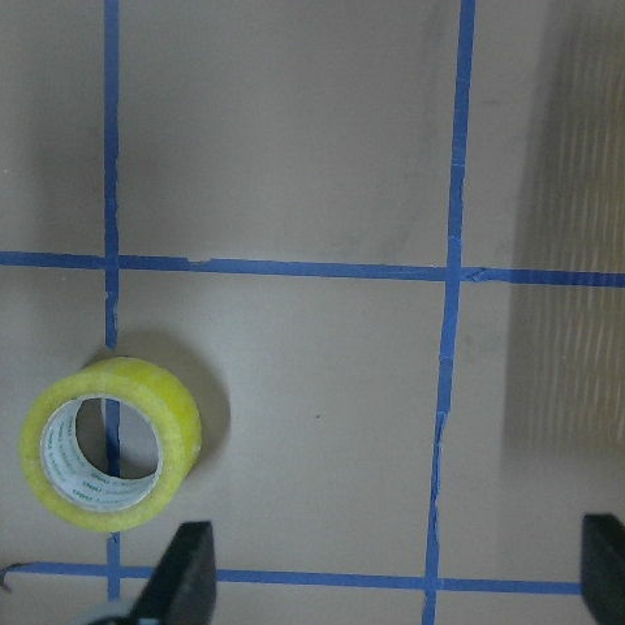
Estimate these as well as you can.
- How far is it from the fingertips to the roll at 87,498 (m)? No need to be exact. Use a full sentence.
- Measured from the fingertips, the roll at 87,498 is 0.33 m away.
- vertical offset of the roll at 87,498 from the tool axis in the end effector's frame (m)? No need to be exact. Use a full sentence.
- In the gripper's frame, the vertical correction needed to align with the roll at 87,498 is 0.10 m down.
